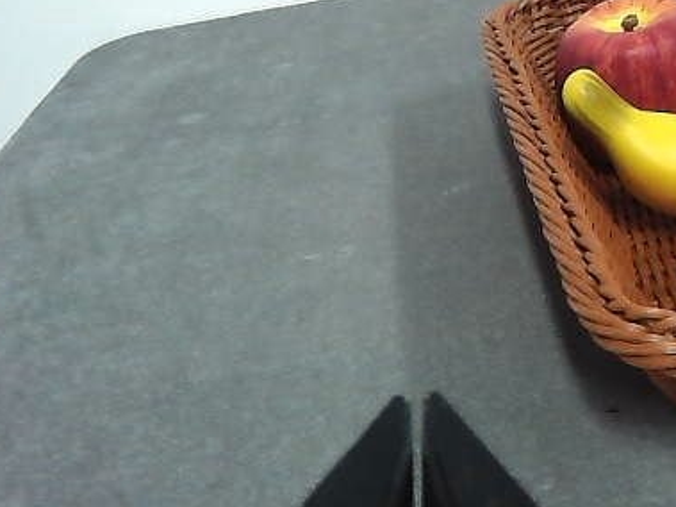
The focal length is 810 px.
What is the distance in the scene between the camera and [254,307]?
0.353 meters

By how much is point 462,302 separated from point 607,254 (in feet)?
0.312

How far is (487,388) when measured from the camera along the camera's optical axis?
0.929 feet

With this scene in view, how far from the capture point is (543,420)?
0.873 feet

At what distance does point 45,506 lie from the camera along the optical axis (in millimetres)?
287

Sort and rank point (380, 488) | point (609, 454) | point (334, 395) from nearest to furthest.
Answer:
point (380, 488)
point (609, 454)
point (334, 395)

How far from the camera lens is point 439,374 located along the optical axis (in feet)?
0.967

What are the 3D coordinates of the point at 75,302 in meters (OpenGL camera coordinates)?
(-0.119, -0.022, -0.387)

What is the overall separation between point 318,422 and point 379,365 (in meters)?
0.033

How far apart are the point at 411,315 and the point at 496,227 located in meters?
0.067

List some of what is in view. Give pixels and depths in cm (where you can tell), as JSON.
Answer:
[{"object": "wicker basket", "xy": [675, 313]}, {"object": "red apple", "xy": [643, 54], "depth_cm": 31.5}]

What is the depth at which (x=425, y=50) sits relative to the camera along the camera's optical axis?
1.840ft

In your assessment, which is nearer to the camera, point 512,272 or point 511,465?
point 511,465

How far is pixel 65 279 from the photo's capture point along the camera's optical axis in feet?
1.330

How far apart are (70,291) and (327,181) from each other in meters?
0.136

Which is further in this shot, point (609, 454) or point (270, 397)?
point (270, 397)

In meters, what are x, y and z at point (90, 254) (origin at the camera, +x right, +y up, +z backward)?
(-0.123, 0.000, -0.420)

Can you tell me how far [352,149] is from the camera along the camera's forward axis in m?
0.458
